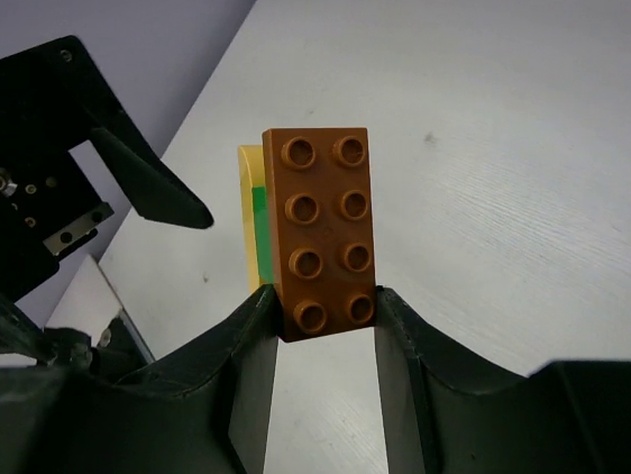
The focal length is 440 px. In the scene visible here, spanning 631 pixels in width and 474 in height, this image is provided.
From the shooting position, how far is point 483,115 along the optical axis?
1.466ft

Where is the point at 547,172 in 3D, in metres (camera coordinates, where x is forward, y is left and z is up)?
(0.391, -0.209, 0.058)

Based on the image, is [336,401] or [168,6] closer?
[336,401]

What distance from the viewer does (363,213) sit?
5.10 inches

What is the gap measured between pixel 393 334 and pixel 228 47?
0.793m

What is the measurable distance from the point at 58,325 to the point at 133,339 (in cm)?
25.0

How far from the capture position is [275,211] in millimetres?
127

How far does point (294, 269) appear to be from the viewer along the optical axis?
4.97 inches

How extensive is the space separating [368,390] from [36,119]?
1.141 ft

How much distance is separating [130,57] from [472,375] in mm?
798

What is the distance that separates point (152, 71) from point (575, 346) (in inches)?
29.01

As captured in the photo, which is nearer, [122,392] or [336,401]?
[122,392]

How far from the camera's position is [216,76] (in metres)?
0.780

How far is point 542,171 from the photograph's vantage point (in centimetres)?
39.3

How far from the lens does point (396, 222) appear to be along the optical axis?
468mm

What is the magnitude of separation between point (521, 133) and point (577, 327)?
18.7 centimetres

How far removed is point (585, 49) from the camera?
40.4cm

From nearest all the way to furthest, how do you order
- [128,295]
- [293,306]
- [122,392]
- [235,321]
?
[122,392], [235,321], [293,306], [128,295]

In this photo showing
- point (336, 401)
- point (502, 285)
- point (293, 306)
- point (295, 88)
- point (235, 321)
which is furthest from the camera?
point (295, 88)

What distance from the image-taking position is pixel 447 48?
1.644 ft

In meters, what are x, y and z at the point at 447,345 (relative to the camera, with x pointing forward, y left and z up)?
(0.091, -0.027, -0.022)

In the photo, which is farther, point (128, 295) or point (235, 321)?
point (128, 295)

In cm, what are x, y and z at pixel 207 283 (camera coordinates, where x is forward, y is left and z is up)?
(61.6, 14.9, -6.4)
